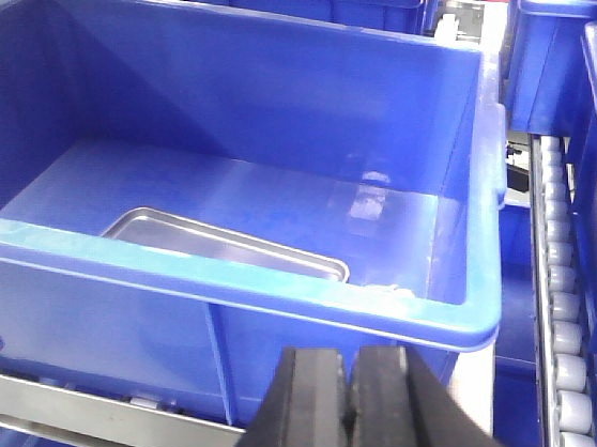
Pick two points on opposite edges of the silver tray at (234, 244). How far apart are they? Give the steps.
Actual span ≈ 23.6 cm
Edge pixels: (118, 220), (348, 269)
Span in the image = √((348 − 118)² + (269 − 220)²) = 235 px
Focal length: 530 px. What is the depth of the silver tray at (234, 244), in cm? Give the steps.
Distance from the camera = focal length × actual span / span in the image = 530 × 23.6 / 235 = 53.2 cm
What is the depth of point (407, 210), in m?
0.581
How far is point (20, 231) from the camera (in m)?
0.273
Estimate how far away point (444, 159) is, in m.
0.569
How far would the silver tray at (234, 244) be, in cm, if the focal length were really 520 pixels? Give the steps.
Distance from the camera = focal length × actual span / span in the image = 520 × 23.6 / 235 = 52.2 cm
